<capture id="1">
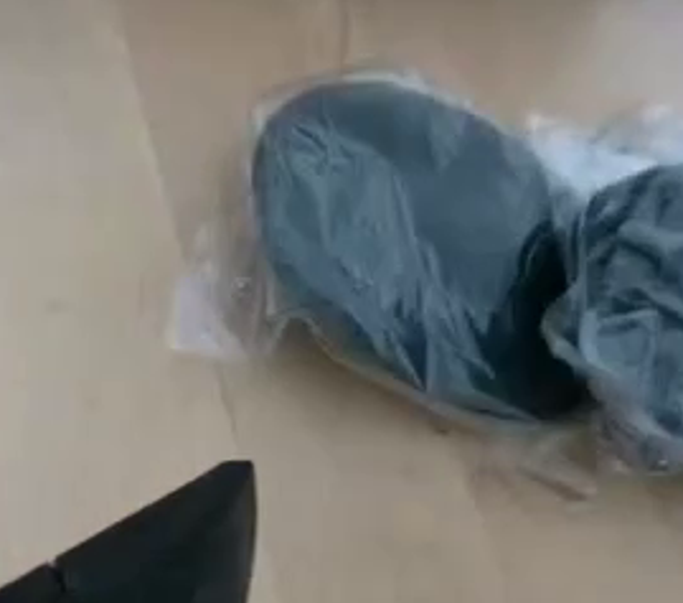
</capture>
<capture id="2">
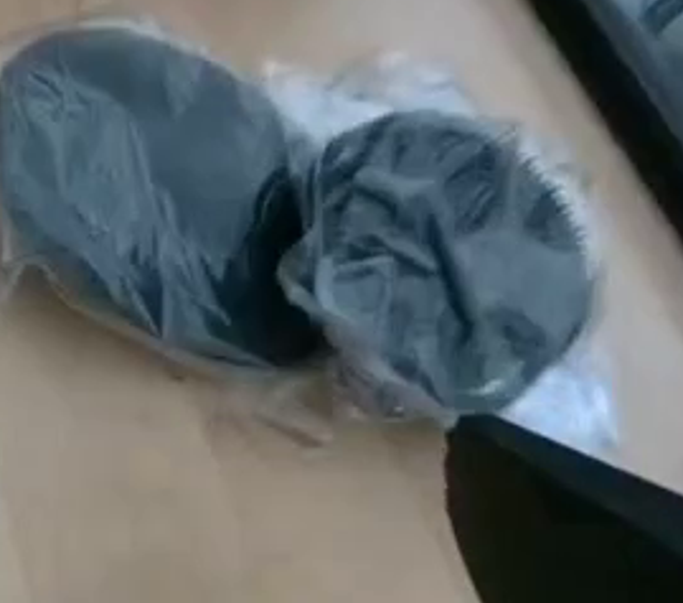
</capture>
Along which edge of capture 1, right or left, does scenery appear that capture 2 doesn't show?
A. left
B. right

A. left

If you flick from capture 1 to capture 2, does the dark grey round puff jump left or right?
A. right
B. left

B. left

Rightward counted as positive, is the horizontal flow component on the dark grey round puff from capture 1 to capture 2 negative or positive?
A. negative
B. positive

A. negative

